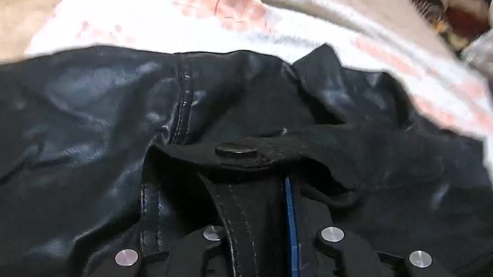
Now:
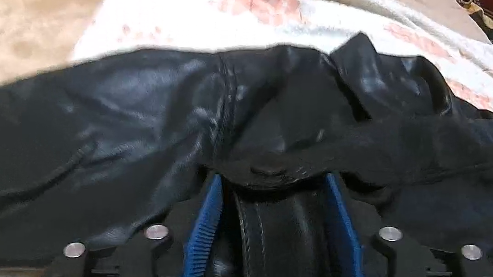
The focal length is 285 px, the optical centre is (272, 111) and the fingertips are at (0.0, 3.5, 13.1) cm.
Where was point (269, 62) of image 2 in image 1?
[229, 68]
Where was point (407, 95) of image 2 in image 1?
[371, 110]
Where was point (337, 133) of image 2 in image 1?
[303, 130]
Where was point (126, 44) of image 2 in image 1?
[83, 41]
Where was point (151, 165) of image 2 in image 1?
[98, 172]
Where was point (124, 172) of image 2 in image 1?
[71, 177]
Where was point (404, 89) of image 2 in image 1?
[368, 103]
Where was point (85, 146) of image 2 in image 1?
[32, 147]
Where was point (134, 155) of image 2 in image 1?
[81, 160]
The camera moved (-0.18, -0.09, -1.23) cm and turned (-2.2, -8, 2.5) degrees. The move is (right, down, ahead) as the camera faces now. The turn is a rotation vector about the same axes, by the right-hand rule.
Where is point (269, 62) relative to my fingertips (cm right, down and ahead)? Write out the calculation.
Same point in image 1: (229, 68)
Lens distortion: small
Without the rotation = (229, 68) rotated by (2.2, 8, -2.5) degrees = (267, 58)
Parallax in y = 58 - 62 = -4 px, too small to triangulate
Estimated depth ≈ 24.2 cm
Right of the camera = (x - centre x) · depth / focal length = (269 - 272) · 24.2 / 285 = -0.3 cm
Down from the camera = (y - centre y) · depth / focal length = (62 - 111) · 24.2 / 285 = -4.2 cm
From the fingertips = (right, down, depth) - fingertips = (-0.3, -4.2, 24.2) - (0.0, 3.5, 13.1) = (-0.3, -7.7, 11.1) cm
Between the fingers? no
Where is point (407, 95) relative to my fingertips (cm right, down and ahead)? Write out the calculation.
Same point in image 1: (371, 110)
Lens distortion: too large to triangulate
Estimated depth ≈ 31.3 cm
Right of the camera ≈ 16.2 cm
Down from the camera ≈ -1.9 cm
From the fingertips = (right, down, depth) - fingertips = (16.2, -1.9, 31.3) - (0.0, 3.5, 13.1) = (16.2, -5.4, 18.2) cm
Between the fingers? no
